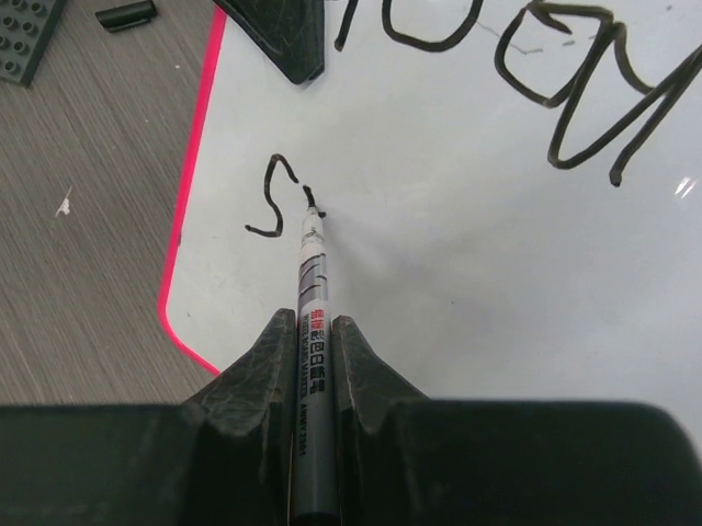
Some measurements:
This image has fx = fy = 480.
pixel (400, 189) camera distance (mm) = 176
depth of pixel (480, 79) (mm) = 147
pixel (235, 221) vs pixel (655, 180) nearer = pixel (655, 180)
closer: pixel (79, 183) or pixel (280, 458) = pixel (280, 458)
